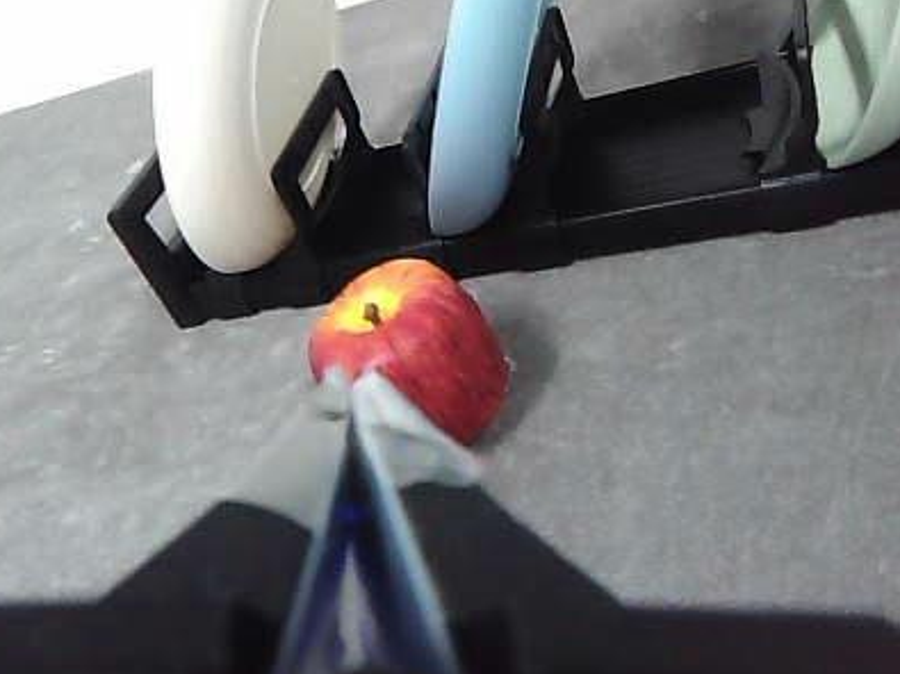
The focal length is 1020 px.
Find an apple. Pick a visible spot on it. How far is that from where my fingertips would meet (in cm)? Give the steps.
Where the fingertips would meet: pixel (352, 404), depth ≈ 13.4 cm
Apple: pixel (404, 322), depth ≈ 36.9 cm
Forward = object depth - fingertip depth = 36.9 - 13.4 = 23.5 cm
Right of the fingertips ≈ 1.9 cm
Down from the fingertips ≈ 1.6 cm
Total distance = √(forward² + right² + down²) = √(23.5² + 1.9² + 1.6²) = 23.6 cm
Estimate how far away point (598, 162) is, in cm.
50.7
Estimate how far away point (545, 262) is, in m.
0.464
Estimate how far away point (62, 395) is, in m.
0.554
